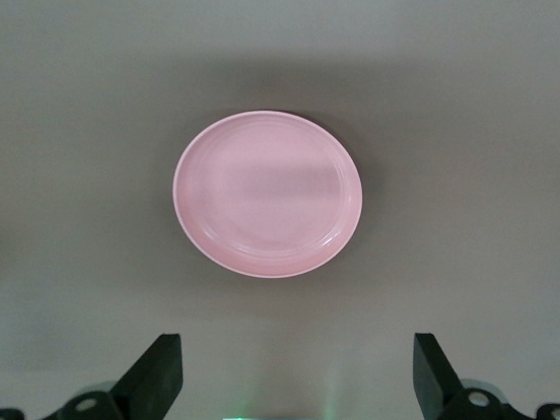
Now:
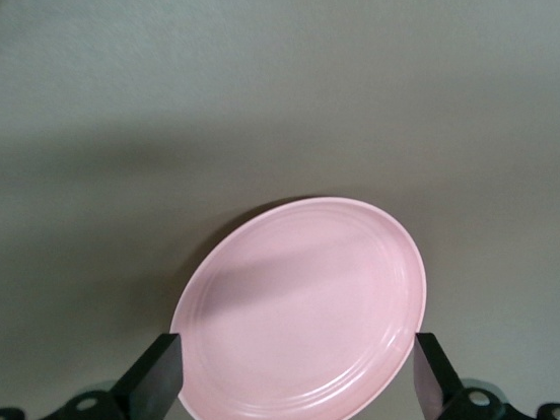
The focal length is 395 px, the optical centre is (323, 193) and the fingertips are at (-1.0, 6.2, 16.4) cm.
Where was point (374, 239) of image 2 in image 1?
[337, 172]
